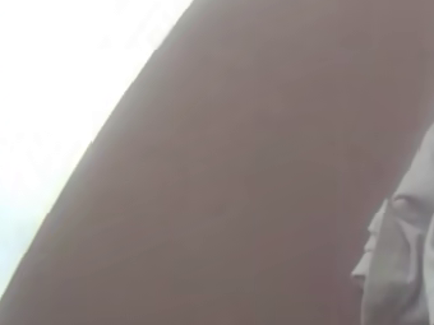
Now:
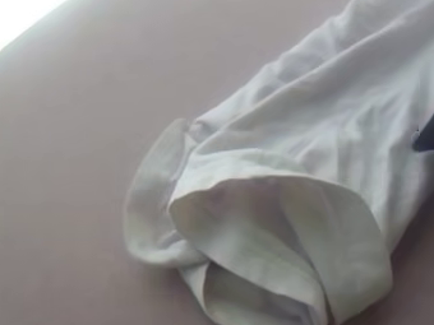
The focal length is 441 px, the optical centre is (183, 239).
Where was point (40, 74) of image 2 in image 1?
[165, 165]
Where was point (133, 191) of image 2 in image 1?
[368, 306]
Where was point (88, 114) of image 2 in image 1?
[253, 205]
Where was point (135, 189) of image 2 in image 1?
[370, 302]
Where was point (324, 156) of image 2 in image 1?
out of view
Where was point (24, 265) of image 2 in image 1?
out of view
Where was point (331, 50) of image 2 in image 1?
out of view
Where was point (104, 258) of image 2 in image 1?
out of view
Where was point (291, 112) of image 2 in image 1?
out of view
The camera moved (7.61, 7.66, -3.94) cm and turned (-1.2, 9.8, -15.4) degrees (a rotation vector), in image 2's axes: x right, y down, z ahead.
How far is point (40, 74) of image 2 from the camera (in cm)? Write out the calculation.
Match in image 1: (165, 165)
Lens distortion: too large to triangulate
Depth by eye ≈ 36.3 cm
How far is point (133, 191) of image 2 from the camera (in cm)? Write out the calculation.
Match in image 1: (368, 306)
Lens distortion: too large to triangulate
Depth by eye ≈ 26.1 cm
